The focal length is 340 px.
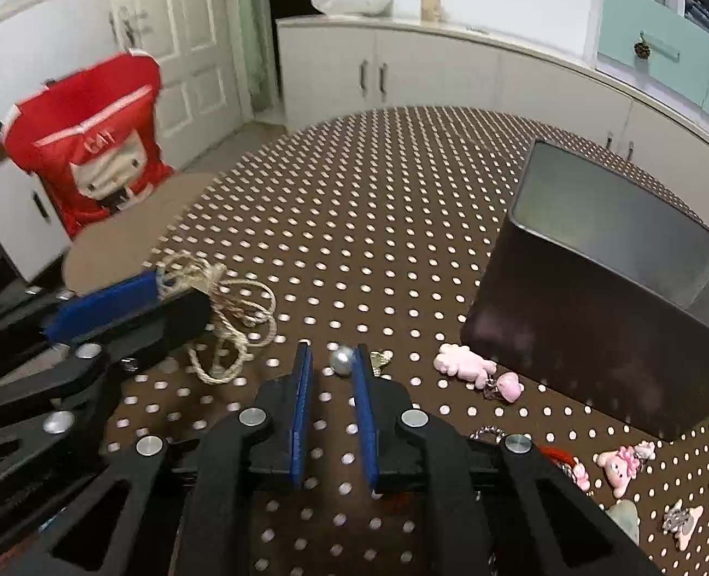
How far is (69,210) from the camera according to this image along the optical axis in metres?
0.631

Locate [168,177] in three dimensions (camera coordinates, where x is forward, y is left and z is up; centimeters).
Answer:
(79.1, 50.9, 30.0)

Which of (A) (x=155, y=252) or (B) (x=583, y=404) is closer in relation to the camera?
(B) (x=583, y=404)

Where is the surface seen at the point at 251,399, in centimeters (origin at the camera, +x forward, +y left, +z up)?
(12.6, 4.1, -4.5)

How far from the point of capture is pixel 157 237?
0.620 m

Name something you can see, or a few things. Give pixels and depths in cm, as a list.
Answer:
- silver pearl bead [342, 360]: 13.2 cm
- dark grey box [605, 307]: 9.2 cm
- pink charm [461, 365]: 13.1 cm

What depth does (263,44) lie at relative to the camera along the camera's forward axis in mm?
1844

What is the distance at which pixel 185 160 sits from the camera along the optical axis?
1685mm

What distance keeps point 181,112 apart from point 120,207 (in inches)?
46.19

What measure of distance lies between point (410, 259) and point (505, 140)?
8.75 inches

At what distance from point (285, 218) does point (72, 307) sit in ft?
0.449

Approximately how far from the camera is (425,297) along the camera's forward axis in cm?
16.4

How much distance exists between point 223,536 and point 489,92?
3.272 feet

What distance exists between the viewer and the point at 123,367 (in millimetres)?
78

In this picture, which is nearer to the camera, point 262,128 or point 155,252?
point 155,252

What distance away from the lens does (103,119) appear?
577 millimetres

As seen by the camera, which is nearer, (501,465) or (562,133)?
(501,465)

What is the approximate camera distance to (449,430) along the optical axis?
0.077 meters
